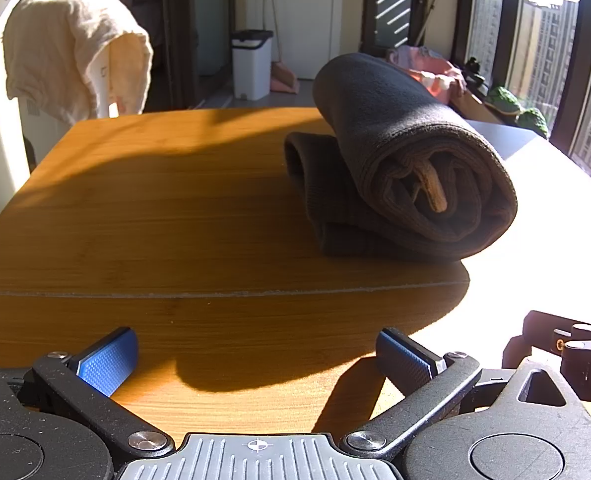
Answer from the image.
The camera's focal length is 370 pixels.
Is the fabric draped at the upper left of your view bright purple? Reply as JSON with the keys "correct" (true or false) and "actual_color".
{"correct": false, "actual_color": "cream"}
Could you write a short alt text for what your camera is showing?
A robot gripper's open fingers face a rolled dark garment on a sunlit wooden table.
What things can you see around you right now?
I can see a wooden table, a rolled dark garment, a draped cream cloth, a white bin with a dark top, some pinkish and green items by the window, and gripper fingers with blue pads.
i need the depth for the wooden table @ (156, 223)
The depth is 0.215 metres.
